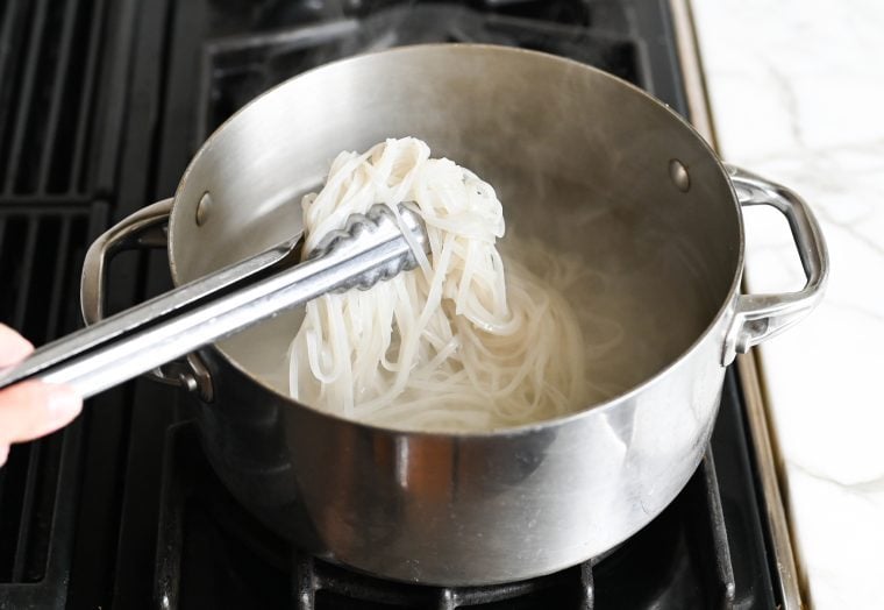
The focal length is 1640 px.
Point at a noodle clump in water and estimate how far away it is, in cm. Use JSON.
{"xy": [434, 310], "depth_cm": 80.9}
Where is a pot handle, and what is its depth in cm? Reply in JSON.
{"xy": [811, 255], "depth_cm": 72.8}
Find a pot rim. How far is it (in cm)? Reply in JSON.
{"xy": [530, 425], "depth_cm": 62.8}
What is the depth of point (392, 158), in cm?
81.3
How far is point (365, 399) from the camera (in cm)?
79.1
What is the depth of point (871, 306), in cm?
85.2
